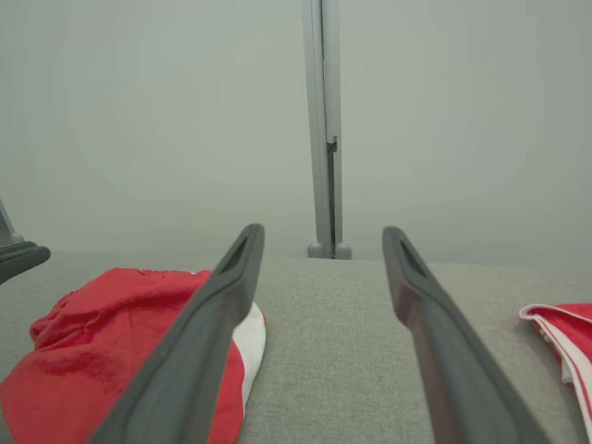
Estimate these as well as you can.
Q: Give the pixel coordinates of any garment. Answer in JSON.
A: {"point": [107, 333]}
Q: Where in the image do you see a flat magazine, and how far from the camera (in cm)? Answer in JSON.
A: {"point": null, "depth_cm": null}
